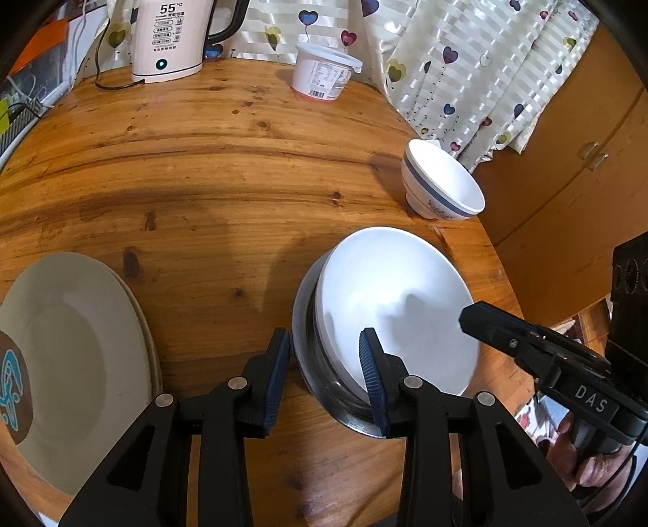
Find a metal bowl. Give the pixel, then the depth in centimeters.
(302, 324), 12.4 cm
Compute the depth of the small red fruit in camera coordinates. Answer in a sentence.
I can't see the small red fruit here.
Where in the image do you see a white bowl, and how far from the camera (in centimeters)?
(397, 300), 16.9 cm
